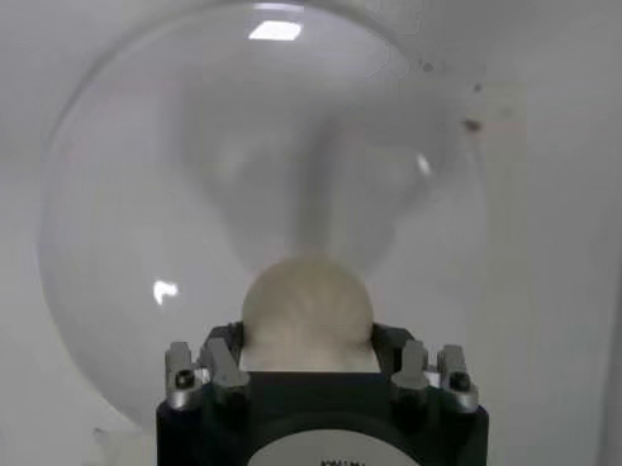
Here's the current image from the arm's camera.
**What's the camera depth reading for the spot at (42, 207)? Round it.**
The camera is 27 centimetres from the spot at (42, 207).

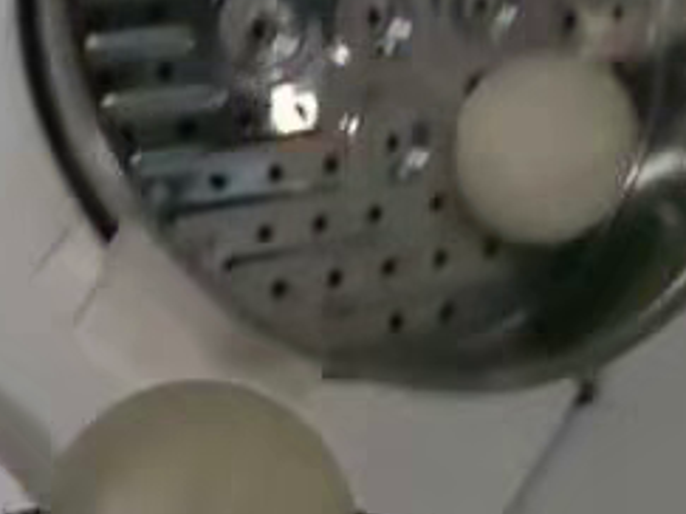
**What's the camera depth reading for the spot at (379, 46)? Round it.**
The camera is 40 centimetres from the spot at (379, 46).

